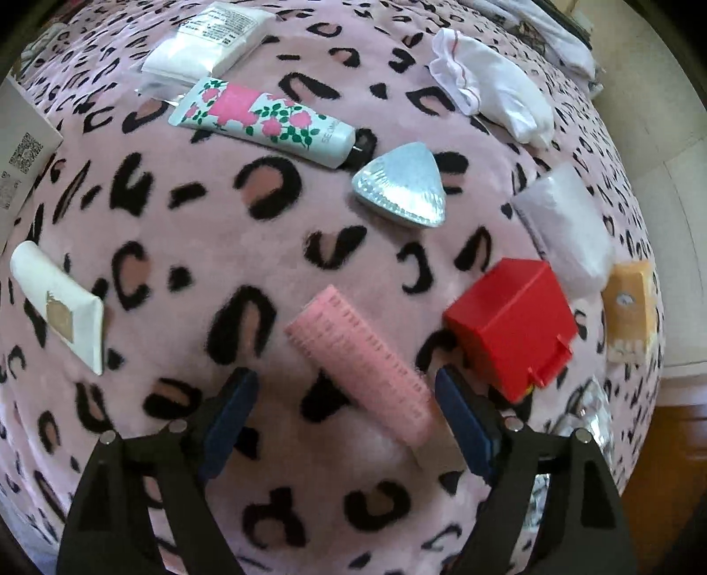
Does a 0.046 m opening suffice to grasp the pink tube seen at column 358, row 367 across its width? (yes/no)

yes

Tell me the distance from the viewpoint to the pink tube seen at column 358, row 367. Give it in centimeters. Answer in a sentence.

Measured from the camera, the pink tube seen at column 358, row 367 is 10.5 cm away.

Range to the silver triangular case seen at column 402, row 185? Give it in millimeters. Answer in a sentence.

Seen from the camera, the silver triangular case seen at column 402, row 185 lies at a depth of 110 mm.

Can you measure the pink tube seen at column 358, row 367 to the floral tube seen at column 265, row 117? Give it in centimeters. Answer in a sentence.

In the real scene, the pink tube seen at column 358, row 367 and the floral tube seen at column 265, row 117 are separated by 12.3 cm, point to point.

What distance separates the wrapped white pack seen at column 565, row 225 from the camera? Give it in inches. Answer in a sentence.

The range from the camera to the wrapped white pack seen at column 565, row 225 is 4.7 in.

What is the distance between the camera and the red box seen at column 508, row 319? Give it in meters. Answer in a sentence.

In this image, the depth of the red box seen at column 508, row 319 is roughly 0.096 m.

